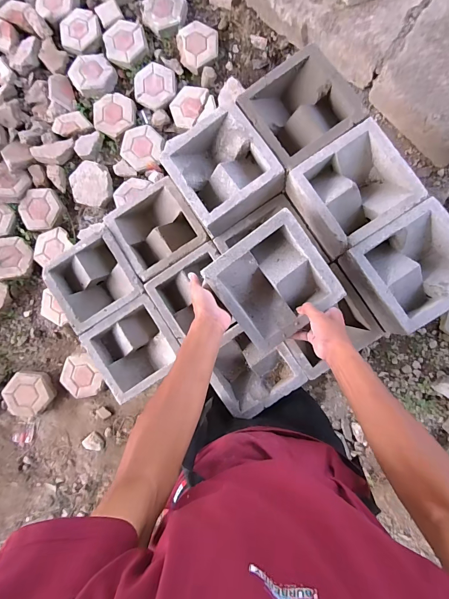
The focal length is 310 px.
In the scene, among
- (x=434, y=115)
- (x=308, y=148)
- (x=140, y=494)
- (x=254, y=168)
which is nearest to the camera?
(x=140, y=494)

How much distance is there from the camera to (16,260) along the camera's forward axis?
58.74 inches

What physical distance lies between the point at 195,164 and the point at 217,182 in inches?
2.88

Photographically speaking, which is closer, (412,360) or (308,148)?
(308,148)

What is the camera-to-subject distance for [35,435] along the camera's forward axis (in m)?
1.458

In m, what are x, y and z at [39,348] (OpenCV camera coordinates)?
(-0.864, 0.227, 1.466)

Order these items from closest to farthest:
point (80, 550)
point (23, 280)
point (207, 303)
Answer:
point (80, 550) → point (207, 303) → point (23, 280)

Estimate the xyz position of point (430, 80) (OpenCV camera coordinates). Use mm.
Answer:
(724, -772, 1065)

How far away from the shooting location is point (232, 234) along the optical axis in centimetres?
74.0

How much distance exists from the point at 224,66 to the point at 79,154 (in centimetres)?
81.7

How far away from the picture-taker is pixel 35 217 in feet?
4.924

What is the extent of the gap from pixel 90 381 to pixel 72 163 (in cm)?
105.6

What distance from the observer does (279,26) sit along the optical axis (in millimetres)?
1349

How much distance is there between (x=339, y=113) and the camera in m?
0.655

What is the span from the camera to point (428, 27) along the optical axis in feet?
3.493

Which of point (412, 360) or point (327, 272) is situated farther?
point (412, 360)

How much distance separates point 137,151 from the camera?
1493 mm

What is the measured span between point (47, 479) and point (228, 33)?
2263 mm

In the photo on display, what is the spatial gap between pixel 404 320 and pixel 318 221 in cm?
26.1

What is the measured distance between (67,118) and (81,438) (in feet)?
5.063

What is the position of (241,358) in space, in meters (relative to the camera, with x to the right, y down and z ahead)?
(0.044, 0.148, 0.767)

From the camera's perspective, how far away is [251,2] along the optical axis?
1399mm

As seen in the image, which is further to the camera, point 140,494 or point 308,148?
point 308,148
